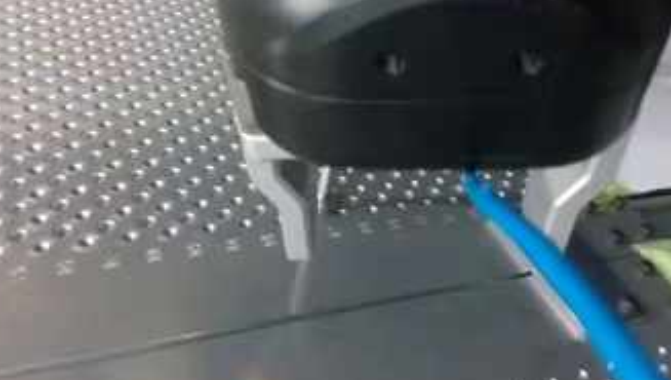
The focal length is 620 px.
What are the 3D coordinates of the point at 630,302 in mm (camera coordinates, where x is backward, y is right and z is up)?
(-353, 173, -66)

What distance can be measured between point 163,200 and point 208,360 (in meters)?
0.11

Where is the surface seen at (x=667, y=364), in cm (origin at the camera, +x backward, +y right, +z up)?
(-33.0, 18.3, -9.6)

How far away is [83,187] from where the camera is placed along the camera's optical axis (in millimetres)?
353

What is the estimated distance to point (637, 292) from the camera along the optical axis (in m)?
0.37

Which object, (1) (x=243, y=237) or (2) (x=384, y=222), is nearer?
(1) (x=243, y=237)

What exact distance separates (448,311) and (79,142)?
0.774 ft

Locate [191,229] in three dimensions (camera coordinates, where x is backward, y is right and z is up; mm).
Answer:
(-343, -78, -21)

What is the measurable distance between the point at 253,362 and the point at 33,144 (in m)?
0.19

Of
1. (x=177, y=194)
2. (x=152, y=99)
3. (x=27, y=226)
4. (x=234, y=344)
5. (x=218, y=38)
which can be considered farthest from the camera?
(x=218, y=38)

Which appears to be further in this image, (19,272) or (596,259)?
(596,259)

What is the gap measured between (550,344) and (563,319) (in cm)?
2.3

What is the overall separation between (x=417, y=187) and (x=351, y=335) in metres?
0.14

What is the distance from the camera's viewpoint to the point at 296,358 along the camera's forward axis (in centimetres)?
28.9

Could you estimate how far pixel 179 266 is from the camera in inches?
12.63

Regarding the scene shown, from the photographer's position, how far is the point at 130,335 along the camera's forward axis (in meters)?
0.28

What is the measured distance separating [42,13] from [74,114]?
0.441ft

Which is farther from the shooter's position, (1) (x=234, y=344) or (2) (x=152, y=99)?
(2) (x=152, y=99)

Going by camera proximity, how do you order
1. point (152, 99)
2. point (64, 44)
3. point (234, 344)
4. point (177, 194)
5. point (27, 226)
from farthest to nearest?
point (64, 44) → point (152, 99) → point (177, 194) → point (27, 226) → point (234, 344)

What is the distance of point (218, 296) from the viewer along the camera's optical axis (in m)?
0.31

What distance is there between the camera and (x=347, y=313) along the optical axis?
31.7 centimetres

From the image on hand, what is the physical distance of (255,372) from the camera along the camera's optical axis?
0.28 m

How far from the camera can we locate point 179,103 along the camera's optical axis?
0.43 metres
